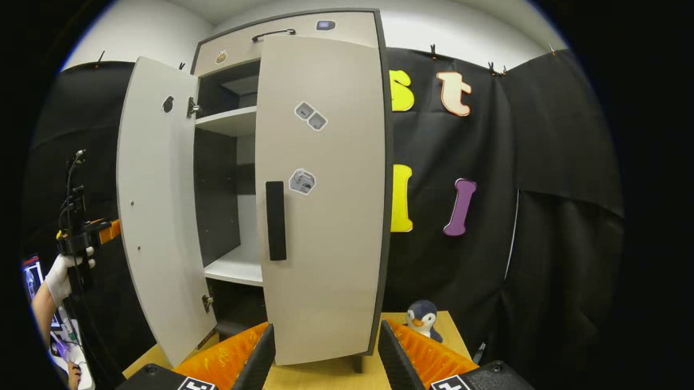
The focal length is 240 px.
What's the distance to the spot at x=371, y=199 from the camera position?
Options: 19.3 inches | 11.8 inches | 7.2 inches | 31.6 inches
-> 19.3 inches
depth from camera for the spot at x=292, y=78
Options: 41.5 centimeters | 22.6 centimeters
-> 41.5 centimeters
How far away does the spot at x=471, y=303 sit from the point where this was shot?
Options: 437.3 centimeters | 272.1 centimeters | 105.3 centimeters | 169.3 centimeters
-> 105.3 centimeters
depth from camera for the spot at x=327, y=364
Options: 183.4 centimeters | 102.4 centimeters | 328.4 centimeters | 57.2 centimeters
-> 57.2 centimeters
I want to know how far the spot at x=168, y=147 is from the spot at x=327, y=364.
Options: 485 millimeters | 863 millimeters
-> 863 millimeters
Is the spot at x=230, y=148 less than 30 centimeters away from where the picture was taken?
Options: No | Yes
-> No
